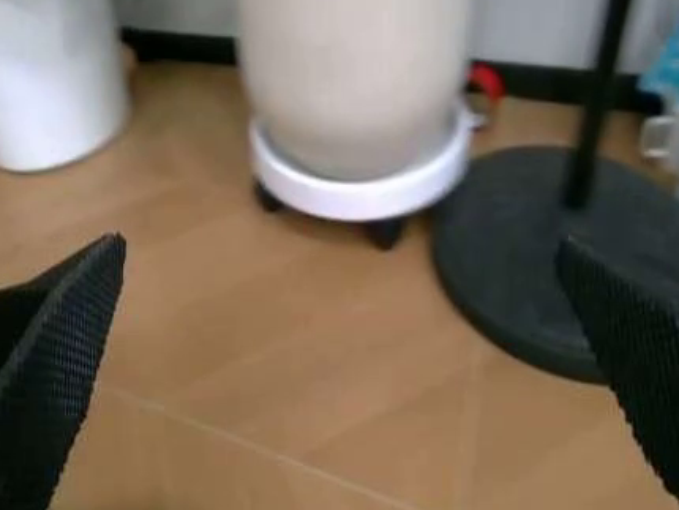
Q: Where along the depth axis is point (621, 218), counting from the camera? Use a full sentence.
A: From the lens, point (621, 218) is about 83.8 centimeters away.
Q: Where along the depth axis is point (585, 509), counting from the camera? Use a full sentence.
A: From the lens, point (585, 509) is about 61.3 centimeters away.
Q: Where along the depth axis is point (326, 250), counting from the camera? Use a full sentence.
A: From the lens, point (326, 250) is about 90.2 centimeters away.
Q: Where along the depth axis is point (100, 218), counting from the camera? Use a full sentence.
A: From the lens, point (100, 218) is about 97.6 centimeters away.
